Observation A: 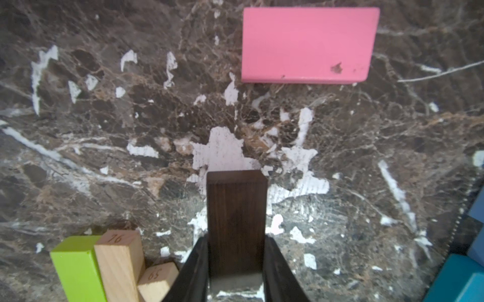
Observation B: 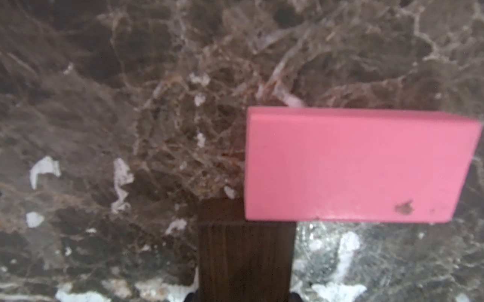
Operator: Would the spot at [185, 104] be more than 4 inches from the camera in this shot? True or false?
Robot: false
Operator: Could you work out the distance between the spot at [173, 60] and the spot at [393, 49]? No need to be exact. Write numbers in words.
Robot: two inches
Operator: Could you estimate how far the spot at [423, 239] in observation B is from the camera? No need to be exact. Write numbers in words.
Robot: three inches
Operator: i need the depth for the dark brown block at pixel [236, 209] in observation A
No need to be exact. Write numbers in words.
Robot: three inches
